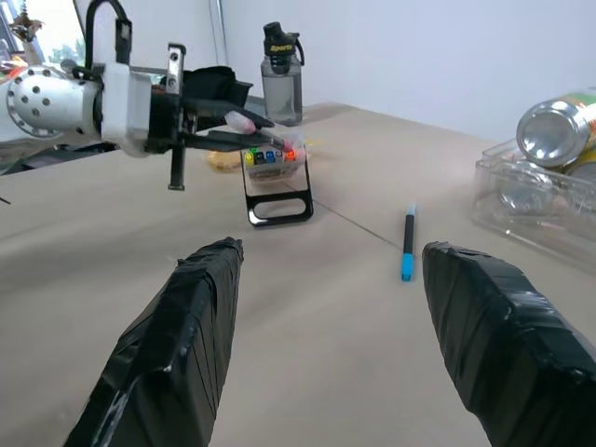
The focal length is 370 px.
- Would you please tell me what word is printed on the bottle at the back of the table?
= Sport
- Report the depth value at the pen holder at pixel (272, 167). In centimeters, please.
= 40.2
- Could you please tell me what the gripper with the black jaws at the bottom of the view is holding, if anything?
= Nothing
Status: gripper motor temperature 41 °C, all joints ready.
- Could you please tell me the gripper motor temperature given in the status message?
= 41 °C
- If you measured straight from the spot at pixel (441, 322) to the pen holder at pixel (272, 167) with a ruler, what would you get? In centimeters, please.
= 33.1
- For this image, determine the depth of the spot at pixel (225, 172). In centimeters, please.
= 55.5
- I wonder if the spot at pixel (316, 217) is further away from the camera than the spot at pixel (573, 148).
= Yes.
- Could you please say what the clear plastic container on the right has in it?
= Metal cans
